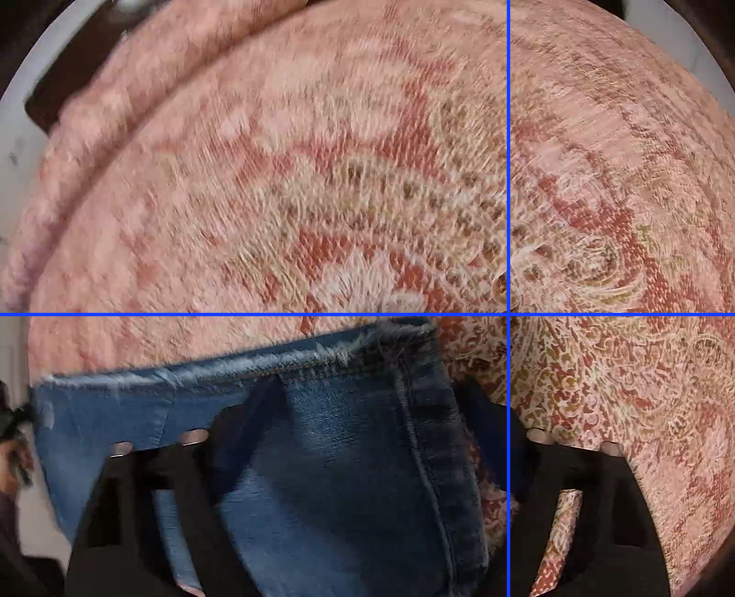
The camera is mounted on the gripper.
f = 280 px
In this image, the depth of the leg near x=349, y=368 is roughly 11 cm.
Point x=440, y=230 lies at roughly 13 cm from the camera.
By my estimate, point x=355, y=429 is 10 cm from the camera.
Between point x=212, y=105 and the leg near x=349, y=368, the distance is 33 cm.
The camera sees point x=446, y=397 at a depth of 11 cm.
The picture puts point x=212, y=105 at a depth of 23 cm.
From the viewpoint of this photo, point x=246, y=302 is 14 cm away.
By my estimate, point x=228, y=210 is 17 cm from the camera.
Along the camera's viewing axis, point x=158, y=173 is 21 cm out.
